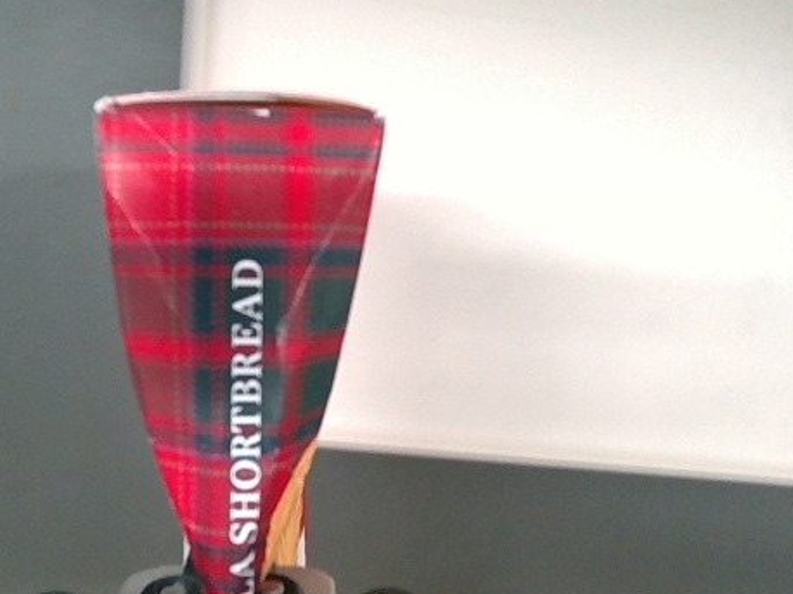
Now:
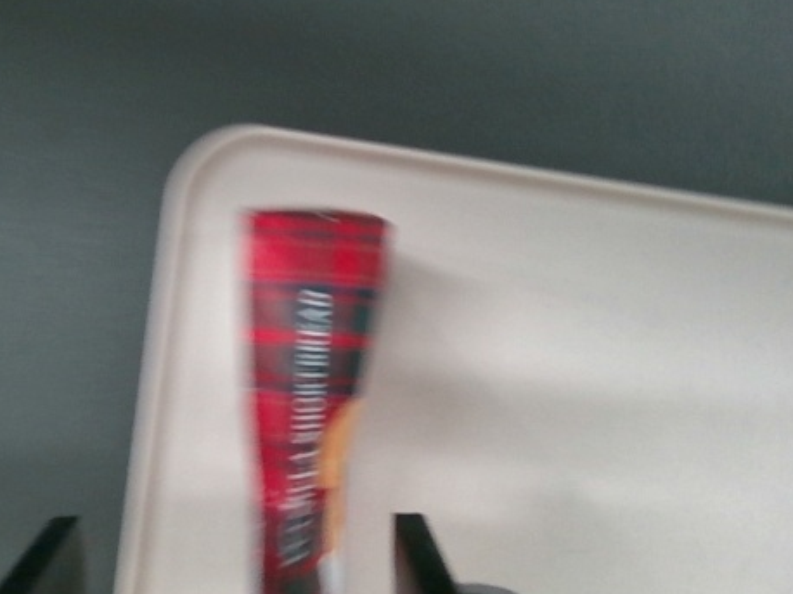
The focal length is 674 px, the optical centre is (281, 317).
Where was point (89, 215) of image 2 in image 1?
out of view
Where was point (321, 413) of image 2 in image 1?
moved
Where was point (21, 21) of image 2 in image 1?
out of view
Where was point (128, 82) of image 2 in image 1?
out of view
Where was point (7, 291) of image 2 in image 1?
[58, 43]
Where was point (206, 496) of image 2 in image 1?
hidden
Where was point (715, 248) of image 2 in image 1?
out of view
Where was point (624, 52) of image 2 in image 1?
out of view
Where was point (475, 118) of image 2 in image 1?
out of view
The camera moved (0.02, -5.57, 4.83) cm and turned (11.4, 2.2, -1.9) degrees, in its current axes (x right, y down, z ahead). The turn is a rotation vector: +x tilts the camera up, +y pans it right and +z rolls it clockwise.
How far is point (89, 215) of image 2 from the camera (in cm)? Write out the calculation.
Match in image 1: out of view, so can't triangulate
Estimated depth ~ 27.4 cm
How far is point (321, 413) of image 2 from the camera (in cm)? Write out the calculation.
Match in image 1: it moved, so can't triangulate
Estimated depth ~ 19.8 cm
